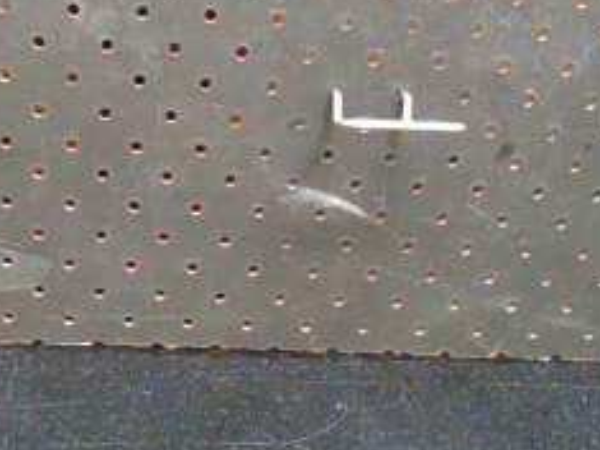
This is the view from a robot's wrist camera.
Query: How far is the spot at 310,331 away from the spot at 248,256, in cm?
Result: 4.6
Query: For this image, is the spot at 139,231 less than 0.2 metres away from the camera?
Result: no
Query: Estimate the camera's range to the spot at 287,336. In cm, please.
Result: 37.1
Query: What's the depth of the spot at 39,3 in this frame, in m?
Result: 0.300
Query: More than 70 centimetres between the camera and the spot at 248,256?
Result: no
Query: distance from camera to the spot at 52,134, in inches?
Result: 12.5
